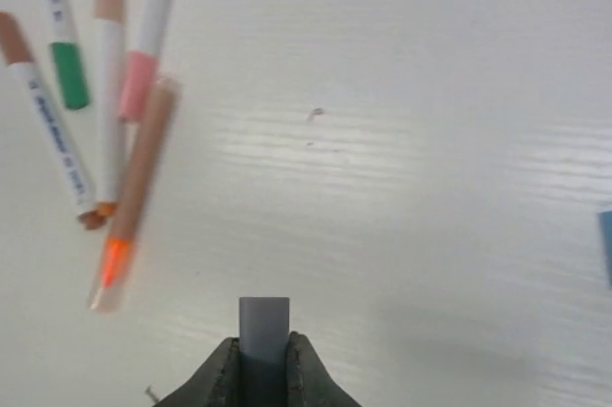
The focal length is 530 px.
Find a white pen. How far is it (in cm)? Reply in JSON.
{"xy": [10, 39], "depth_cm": 26.8}
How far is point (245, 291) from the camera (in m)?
0.247
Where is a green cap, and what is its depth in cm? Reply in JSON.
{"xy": [66, 52], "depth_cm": 25.8}
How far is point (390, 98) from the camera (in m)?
0.217
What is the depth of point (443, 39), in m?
0.208
